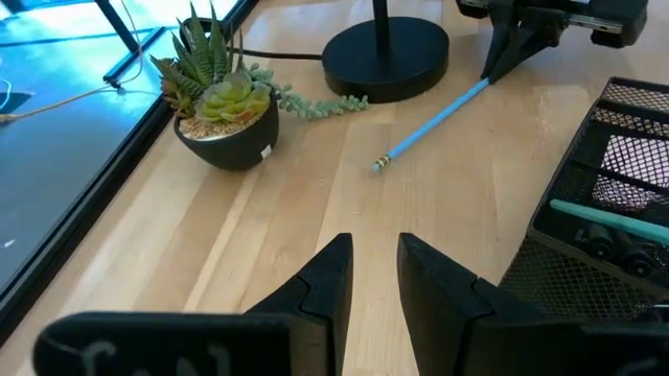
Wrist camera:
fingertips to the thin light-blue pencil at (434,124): 0.27 metres
